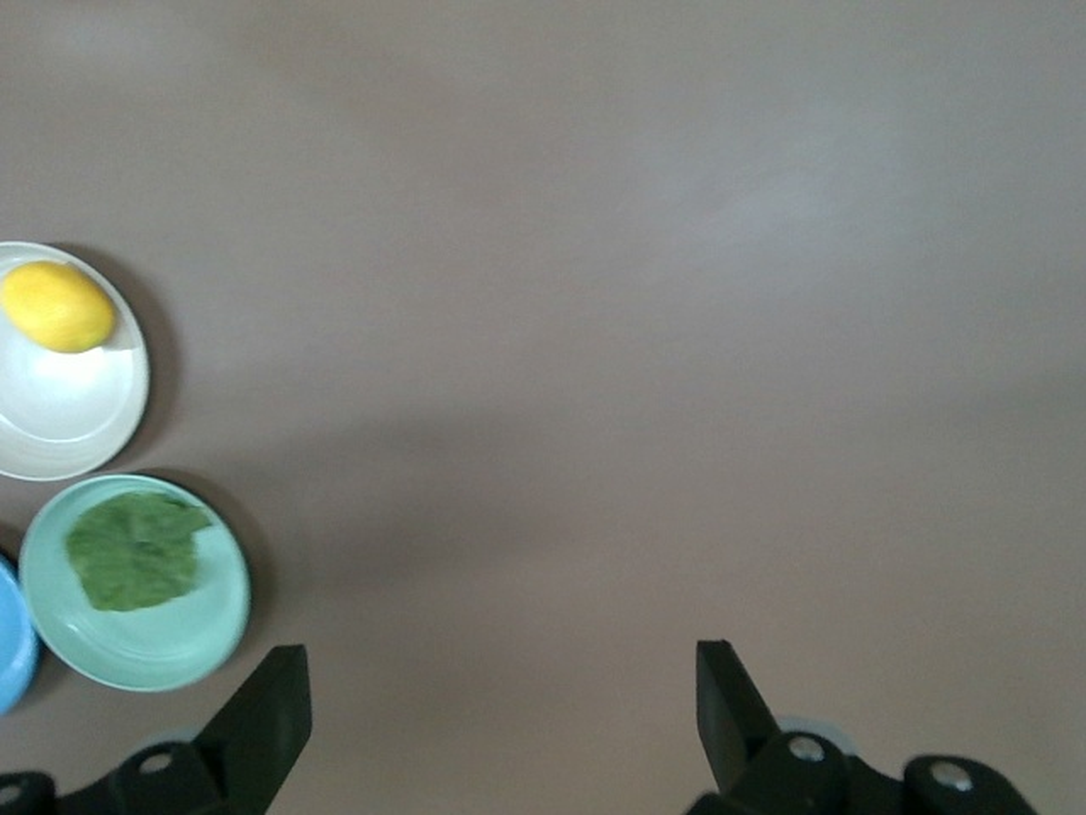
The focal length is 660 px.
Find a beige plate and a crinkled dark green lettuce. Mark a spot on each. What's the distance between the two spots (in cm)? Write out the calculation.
Beige plate: at (60, 416), depth ≈ 55.4 cm
Crinkled dark green lettuce: at (134, 547), depth ≈ 55.8 cm
Offset across the image ≈ 12.8 cm
Depth offset = 55.8 − 55.4 = 0.4 cm
Distance = √(offset across the image² + depth offset²) = √(12.8² + 0.4²) = 12.8 cm
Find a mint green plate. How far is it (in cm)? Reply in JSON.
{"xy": [179, 634], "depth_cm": 57.7}
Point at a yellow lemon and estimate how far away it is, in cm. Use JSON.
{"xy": [60, 306], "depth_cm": 49.5}
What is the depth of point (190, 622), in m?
0.575
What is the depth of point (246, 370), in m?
0.552
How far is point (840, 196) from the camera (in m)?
0.517
